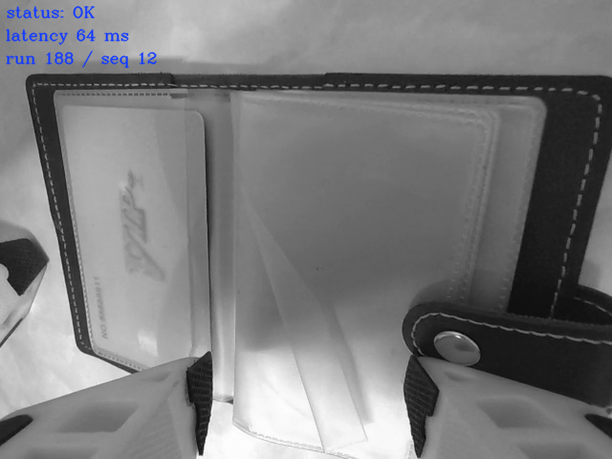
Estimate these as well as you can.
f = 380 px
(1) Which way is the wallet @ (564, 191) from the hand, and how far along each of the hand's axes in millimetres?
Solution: Right by 49mm; up by 48mm; back by 0mm
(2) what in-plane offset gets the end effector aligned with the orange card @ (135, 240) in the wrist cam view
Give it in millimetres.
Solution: Left by 54mm; up by 20mm
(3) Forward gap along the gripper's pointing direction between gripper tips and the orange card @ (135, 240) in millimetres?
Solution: 36mm
